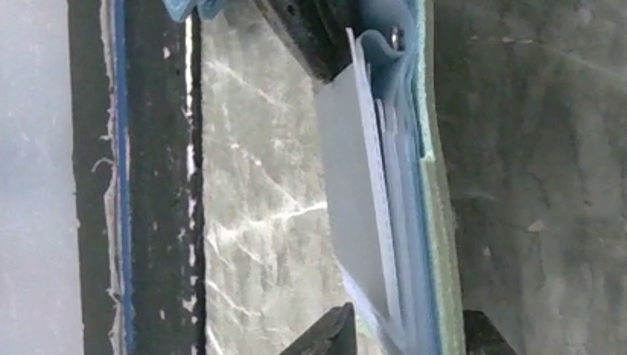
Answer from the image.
> How far away from the viewer does point x=585, y=153 sit?
A: 7.9 cm
B: 4.1 cm
C: 29.6 cm
D: 15.3 cm
D
> How far is point x=311, y=12 from where the picture was taken?
A: 6.8 cm
B: 13.2 cm
B
> I'm wondering how far point x=463, y=241 is from point x=585, y=153.
A: 2.0 cm
B: 4.4 cm
B
> What depth would a depth sensor at the camera report for point x=105, y=267?
A: 58.4 cm
B: 35.6 cm
B
> Work out how far point x=8, y=316 is from the camera's viewpoint.
A: 49.0 cm
B: 13.8 cm
C: 26.0 cm
D: 92.2 cm
A
